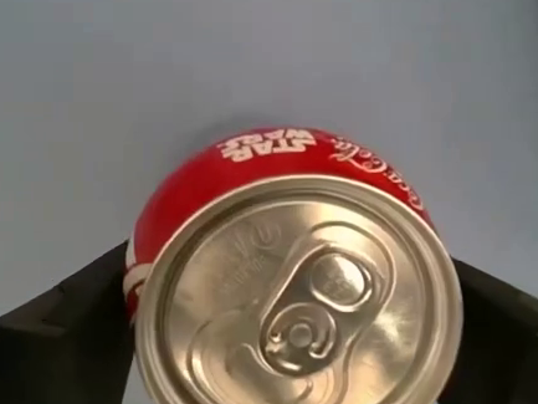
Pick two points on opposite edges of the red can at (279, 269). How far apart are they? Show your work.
Actual size ≈ 5.8 cm
Endpoints: (127, 269), (452, 269)
Apparent size = 452 − 127 = 325 px
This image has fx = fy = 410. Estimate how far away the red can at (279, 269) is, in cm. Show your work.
Distance = focal length × actual size ÷ apparent size = 410 × 5.8 ÷ 325 = 7.3 cm
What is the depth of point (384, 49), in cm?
16.8
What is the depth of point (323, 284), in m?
0.07
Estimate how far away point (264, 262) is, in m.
0.07
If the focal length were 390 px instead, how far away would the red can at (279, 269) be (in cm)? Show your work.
Distance = focal length × actual size ÷ apparent size = 390 × 5.8 ÷ 325 = 7.0 cm
